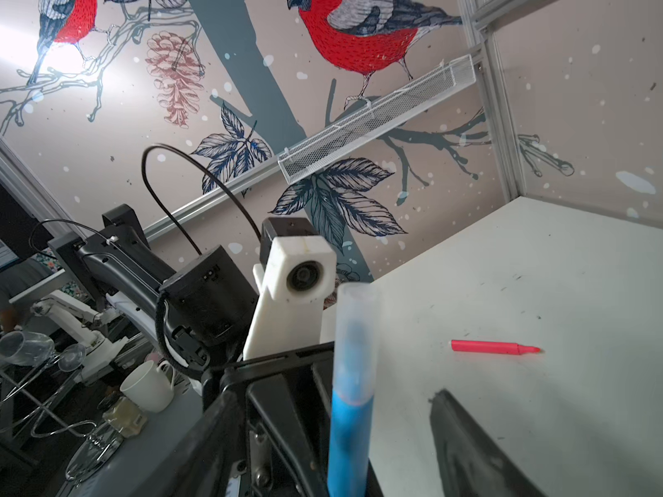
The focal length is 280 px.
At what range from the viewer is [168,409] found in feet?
2.306

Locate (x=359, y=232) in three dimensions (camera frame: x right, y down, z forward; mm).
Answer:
(76, -42, 761)

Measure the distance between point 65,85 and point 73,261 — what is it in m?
0.456

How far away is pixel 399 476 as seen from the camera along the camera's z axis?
354 mm

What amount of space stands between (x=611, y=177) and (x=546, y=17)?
0.313 meters

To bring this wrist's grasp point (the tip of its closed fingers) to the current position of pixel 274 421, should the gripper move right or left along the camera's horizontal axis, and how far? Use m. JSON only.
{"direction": "left", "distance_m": 0.028}

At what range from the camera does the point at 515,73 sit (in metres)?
0.624

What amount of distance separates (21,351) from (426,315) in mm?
909

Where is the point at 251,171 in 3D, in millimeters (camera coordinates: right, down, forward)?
(-180, -163, 632)

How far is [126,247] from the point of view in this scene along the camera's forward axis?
1.132 feet

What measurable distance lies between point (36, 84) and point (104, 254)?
498 mm

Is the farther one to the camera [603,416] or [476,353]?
[476,353]

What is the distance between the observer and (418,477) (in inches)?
13.51

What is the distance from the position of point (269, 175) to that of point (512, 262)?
0.562 metres

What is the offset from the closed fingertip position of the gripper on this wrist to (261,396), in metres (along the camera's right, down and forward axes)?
(-0.037, 0.023, 0.050)

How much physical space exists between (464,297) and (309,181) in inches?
16.91

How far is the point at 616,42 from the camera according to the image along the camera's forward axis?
1.427 feet

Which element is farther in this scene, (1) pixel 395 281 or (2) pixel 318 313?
(1) pixel 395 281

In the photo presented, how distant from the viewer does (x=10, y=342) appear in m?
0.637

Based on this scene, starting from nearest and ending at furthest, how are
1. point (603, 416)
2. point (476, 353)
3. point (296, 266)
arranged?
point (296, 266) < point (603, 416) < point (476, 353)

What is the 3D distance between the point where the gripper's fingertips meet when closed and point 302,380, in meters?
0.077

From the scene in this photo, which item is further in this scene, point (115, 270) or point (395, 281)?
point (395, 281)

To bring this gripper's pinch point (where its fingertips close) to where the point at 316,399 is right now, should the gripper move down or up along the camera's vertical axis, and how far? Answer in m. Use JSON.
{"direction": "down", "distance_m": 0.030}

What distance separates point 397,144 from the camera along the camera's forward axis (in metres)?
0.704

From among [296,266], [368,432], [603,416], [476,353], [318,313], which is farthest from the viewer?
[476,353]

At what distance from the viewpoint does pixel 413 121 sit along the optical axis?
0.693 meters

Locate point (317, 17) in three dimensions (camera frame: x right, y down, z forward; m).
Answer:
(-0.029, -0.467, 0.596)
